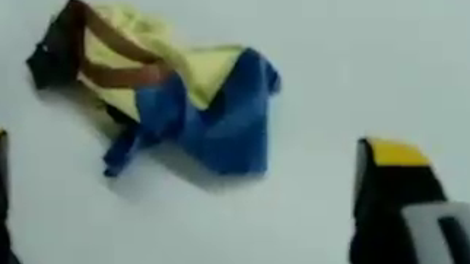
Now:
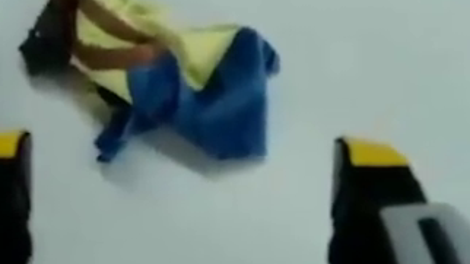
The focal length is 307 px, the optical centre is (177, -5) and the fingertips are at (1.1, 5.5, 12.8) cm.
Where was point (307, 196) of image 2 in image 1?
[309, 209]
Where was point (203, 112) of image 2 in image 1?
[208, 131]
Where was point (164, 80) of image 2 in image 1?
[171, 100]
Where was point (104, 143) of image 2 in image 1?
[111, 158]
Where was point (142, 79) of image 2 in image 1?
[149, 98]
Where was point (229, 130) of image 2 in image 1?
[232, 148]
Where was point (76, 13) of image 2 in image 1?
[84, 31]
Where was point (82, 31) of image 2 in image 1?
[90, 49]
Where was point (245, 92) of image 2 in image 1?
[248, 111]
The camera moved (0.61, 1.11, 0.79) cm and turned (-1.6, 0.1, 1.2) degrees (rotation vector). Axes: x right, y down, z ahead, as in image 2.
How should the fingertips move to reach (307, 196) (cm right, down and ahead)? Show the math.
Same point in image 1: (309, 209)
Lens distortion: too large to triangulate
Depth ≈ 16.8 cm
Right of the camera ≈ 9.1 cm
Down from the camera ≈ 14.1 cm
From the fingertips = (right, down, depth) − fingertips = (9.1, 14.1, 16.8) − (1.1, 5.5, 12.8) = (8.0, 8.6, 4.0) cm
If I closed now, would that point be between the fingertips? no
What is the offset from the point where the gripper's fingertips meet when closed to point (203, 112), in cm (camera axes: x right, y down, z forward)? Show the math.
Same point in image 1: (208, 131)
Lens distortion: too large to triangulate
Depth ≈ 21.2 cm
Right of the camera ≈ 1.9 cm
Down from the camera ≈ 8.5 cm
From the fingertips = (right, down, depth) − fingertips = (1.9, 8.5, 21.2) − (1.1, 5.5, 12.8) = (0.8, 3.0, 8.4) cm
If I closed now, would that point be between the fingertips? no
